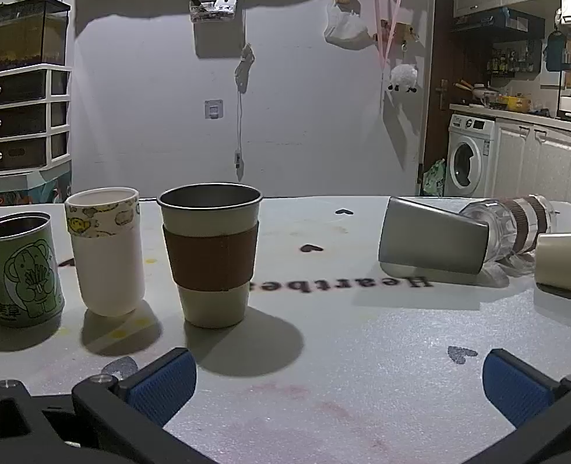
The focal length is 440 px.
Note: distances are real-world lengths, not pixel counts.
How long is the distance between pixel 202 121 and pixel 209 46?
223mm

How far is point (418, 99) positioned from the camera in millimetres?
1262

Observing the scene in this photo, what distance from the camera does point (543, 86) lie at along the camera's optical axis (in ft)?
8.173

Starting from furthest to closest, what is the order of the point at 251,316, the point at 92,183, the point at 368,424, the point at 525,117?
the point at 525,117 > the point at 92,183 > the point at 251,316 > the point at 368,424

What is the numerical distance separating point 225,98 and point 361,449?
3.795ft

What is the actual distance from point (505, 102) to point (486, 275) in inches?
106.29

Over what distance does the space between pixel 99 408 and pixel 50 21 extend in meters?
1.258

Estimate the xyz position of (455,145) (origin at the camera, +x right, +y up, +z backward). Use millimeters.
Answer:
(1252, 654, -3005)

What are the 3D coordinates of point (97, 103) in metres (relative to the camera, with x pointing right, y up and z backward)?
(-0.579, 0.389, -1.189)

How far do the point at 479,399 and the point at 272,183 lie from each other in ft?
3.648

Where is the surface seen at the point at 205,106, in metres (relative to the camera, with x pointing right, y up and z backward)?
(-0.241, 0.369, -1.230)

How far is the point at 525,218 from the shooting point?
0.446 meters

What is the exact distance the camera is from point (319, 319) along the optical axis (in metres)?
0.349

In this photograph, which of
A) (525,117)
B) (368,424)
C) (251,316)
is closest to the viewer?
(368,424)

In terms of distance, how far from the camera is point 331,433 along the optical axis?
0.226 meters

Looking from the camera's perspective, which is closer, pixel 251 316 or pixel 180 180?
pixel 251 316

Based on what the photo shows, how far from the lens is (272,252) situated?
1.622 feet

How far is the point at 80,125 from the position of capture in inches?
47.35

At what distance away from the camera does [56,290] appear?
1.128ft

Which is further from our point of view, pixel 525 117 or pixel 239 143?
pixel 525 117

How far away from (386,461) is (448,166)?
3246 mm

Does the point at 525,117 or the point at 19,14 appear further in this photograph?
the point at 525,117

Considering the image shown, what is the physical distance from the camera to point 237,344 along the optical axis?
31.4 centimetres
